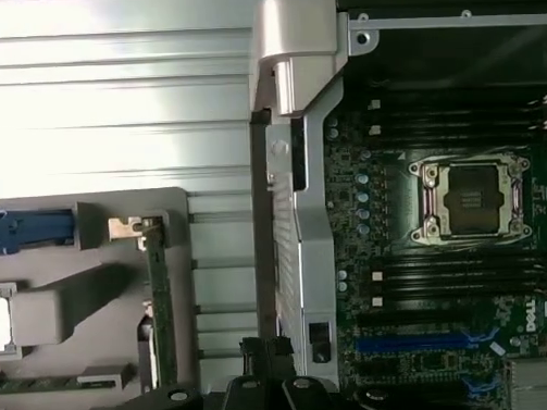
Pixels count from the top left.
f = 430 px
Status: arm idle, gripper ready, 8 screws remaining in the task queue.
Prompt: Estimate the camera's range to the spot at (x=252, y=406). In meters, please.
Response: ~0.094 m

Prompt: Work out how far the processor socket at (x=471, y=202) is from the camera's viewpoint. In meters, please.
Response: ~0.366 m

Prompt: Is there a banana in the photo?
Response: No, there is no banana in the photo.

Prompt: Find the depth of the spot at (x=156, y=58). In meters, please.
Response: ~0.367 m

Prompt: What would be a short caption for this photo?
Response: Open Dell computer beside a parts tray

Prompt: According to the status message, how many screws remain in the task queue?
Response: There are 8 screws remaining in the task queue.

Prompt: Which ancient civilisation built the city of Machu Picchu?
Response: Machu Picchu was built by the Inca civilisation.

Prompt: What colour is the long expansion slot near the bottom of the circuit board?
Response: The long expansion slot is blue.

